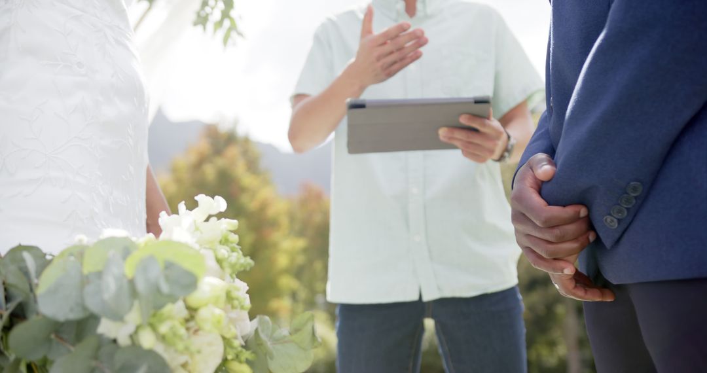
The eucalyptus leaf at <169, 255> sits 1.05 m from the camera.
The gray tablet at <408, 123> sits 1.67 m from the camera.
The surface at <410, 234> sits 1.74 m from the camera.
The surface at <441, 209> sits 1.74 m from the camera.
The surface at <488, 261> sits 1.71 m from the camera.
The surface at <106, 161> sits 1.39 m from the camera.
The eucalyptus leaf at <169, 255> and the gray tablet at <408, 123> are 0.71 m apart.
The distance from the surface at <441, 209> to the surface at <106, 161> is 0.61 m.
